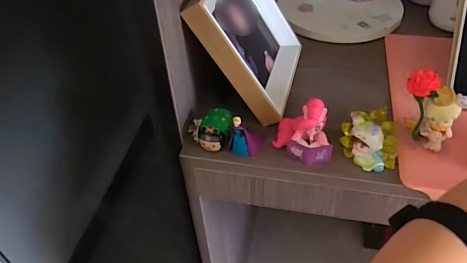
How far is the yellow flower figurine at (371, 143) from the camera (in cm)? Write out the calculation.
Edge pixels: (381, 107), (381, 172)
Real size ≈ 7.4 cm
Apparent size = 172 − 107 = 65 px
Focal length ≈ 400 px
Distance from the camera = focal length × real size / apparent size = 400 × 7.4 / 65 = 45.5 cm
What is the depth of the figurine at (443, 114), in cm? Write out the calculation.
Edge pixels: (448, 87), (426, 148)
Real size ≈ 7.3 cm
Apparent size = √((448 − 426)² + (148 − 87)²) = 65 px
Distance from the camera = focal length × real size / apparent size = 400 × 7.3 / 65 = 44.9 cm
